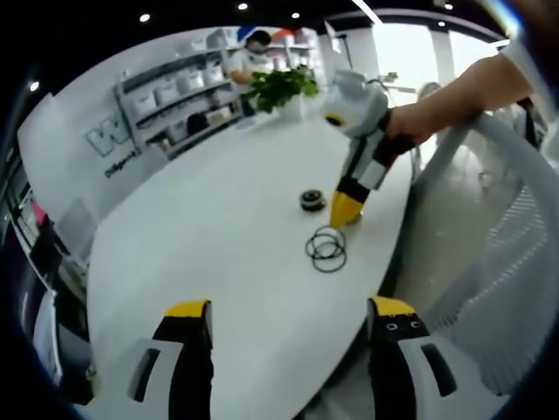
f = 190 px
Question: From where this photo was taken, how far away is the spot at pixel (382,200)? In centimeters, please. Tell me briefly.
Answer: Around 28cm.

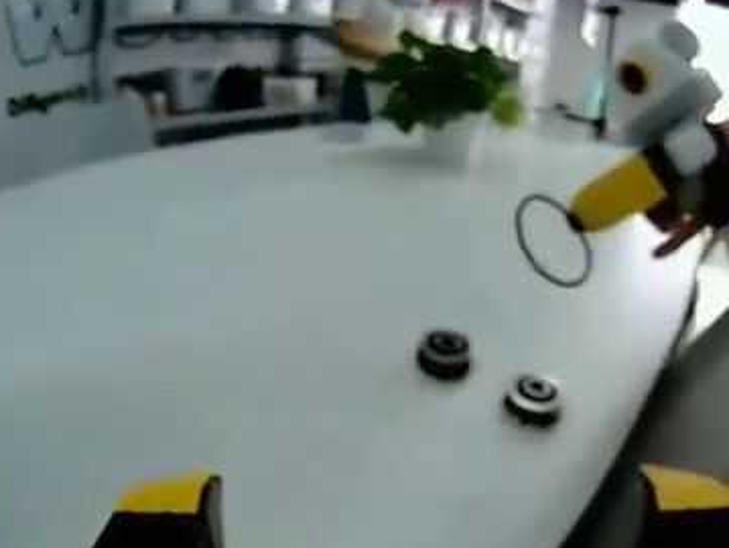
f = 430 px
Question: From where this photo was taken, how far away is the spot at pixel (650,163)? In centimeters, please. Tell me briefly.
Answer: Around 17cm.

